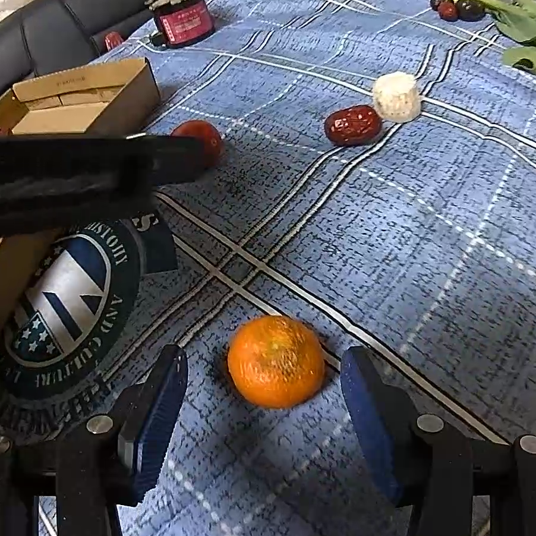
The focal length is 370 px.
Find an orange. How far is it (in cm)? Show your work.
Location: (274, 369)
Edges: (229, 377), (322, 347)
Size in the image = sqrt((322 - 229)**2 + (377 - 347)**2) = 98 px
True size ~ 3.2 cm
Depth = focal length * true size / size in the image = 370 * 3.2 / 98 = 12.1 cm
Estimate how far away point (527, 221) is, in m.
0.139
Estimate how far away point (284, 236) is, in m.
0.168
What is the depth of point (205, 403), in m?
0.133
